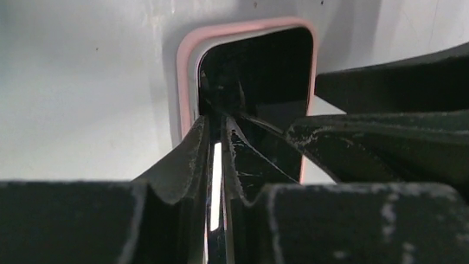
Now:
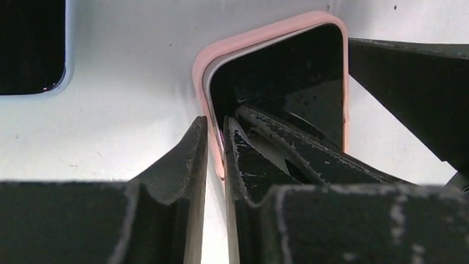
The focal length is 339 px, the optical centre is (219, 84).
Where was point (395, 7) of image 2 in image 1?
[320, 1]
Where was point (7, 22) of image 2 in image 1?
out of view
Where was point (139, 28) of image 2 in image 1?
[60, 33]
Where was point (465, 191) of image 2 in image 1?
moved
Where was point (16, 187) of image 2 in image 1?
on the gripper
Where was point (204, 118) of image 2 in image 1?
moved
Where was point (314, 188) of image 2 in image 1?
on the gripper
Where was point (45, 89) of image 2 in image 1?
out of view
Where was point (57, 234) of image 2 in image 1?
on the gripper
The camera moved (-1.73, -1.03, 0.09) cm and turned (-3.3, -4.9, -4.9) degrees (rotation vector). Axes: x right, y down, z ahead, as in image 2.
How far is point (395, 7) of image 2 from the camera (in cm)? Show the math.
Match in image 1: (320, 1)
Lens distortion: small
Without the rotation = (320, 1) rotated by (3.3, 4.9, 4.9) degrees = (362, -12)
Shift in x = 362 - 395 = -33 px
Pixels from centre = 362 - 219 = 143 px
Depth = (focal length × move right - pixels from centre × move ahead) / shift = (339 × (-1.73) - 143 × 0.09) / (-33) = (-586.47 - 12.87) / (-33) = -599.34 / (-33) = 18.2 cm
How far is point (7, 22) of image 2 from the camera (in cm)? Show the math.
Match in image 1: out of view, so can't triangulate
Depth ≈ 10.9 cm
